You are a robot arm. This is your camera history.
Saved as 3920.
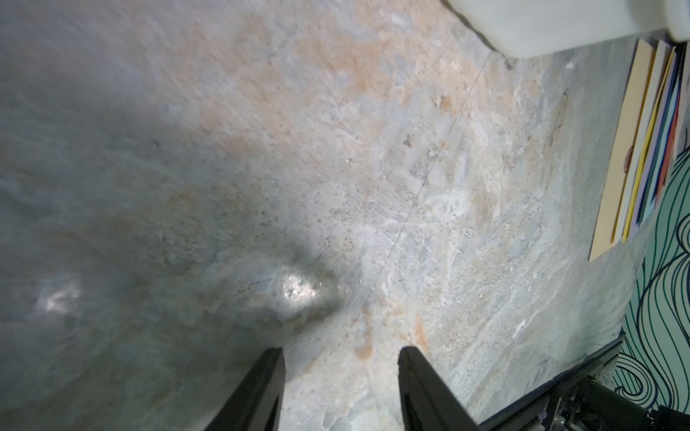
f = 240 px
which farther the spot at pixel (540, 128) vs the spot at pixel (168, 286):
The spot at pixel (540, 128).
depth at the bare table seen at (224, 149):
7.5 cm.
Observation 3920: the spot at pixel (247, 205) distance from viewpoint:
8.1 cm.
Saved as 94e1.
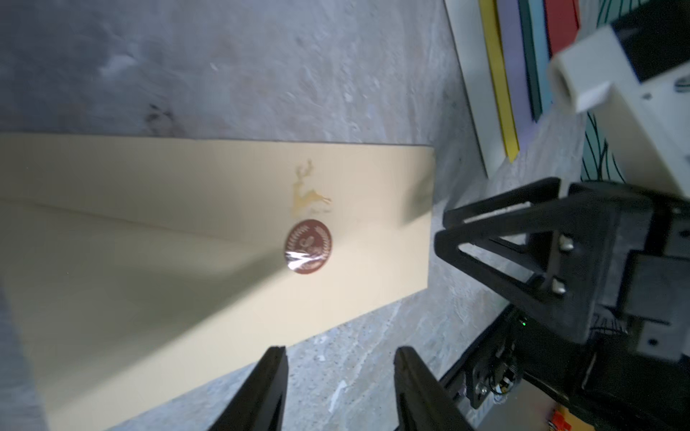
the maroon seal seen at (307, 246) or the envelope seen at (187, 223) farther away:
The maroon seal.
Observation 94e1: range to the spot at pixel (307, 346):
15.2 cm.
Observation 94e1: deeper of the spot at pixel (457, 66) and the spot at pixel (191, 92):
The spot at pixel (457, 66).
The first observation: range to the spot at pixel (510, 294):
19.8 cm.
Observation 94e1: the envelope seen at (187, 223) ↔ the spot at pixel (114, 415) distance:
8.3 cm.
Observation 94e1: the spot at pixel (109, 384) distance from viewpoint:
10.1 cm.
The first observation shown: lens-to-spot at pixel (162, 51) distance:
6.3 cm.
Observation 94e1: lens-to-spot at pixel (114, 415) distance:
10.3 cm.
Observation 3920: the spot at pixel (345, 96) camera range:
9.2 cm.
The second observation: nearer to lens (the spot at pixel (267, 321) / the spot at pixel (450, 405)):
The spot at pixel (450, 405).
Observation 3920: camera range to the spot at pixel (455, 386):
17.9 cm.
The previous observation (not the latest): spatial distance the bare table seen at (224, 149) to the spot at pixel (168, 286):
4.3 cm.
